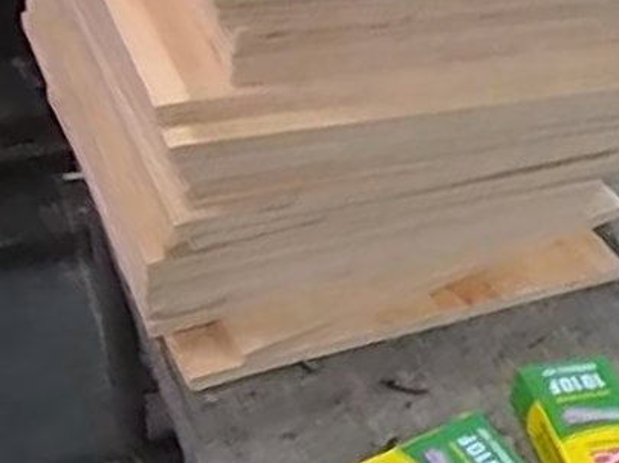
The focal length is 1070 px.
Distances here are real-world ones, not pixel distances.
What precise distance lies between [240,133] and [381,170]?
0.380 feet

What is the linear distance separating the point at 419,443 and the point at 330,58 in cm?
27.8

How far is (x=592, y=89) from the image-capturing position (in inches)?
31.28

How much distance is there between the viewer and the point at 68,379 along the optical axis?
149.5 cm

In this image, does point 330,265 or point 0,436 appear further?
point 0,436

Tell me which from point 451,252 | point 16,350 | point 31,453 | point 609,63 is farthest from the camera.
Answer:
point 16,350

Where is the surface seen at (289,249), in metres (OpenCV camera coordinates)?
(-0.015, 0.014, 0.811)

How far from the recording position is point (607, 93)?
79.7 centimetres

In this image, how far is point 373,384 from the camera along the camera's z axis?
83.6cm

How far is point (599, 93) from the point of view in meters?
0.797

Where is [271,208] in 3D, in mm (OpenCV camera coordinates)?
(-27, -16, 760)

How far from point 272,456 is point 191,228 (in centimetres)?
18.0

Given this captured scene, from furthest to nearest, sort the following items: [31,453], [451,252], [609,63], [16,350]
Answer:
[16,350] > [31,453] > [451,252] > [609,63]

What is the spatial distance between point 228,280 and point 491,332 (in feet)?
0.754

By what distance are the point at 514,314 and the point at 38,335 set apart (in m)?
0.904

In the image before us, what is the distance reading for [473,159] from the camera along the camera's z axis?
0.808 m

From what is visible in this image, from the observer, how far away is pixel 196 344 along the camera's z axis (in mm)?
837

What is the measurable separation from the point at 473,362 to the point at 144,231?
28.6cm

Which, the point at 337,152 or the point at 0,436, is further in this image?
the point at 0,436

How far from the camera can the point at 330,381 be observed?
83.5 cm

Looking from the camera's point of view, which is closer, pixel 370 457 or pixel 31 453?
pixel 370 457

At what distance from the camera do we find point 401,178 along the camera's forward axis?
794 millimetres

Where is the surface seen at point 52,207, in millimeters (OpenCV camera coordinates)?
(-434, -41, 1815)
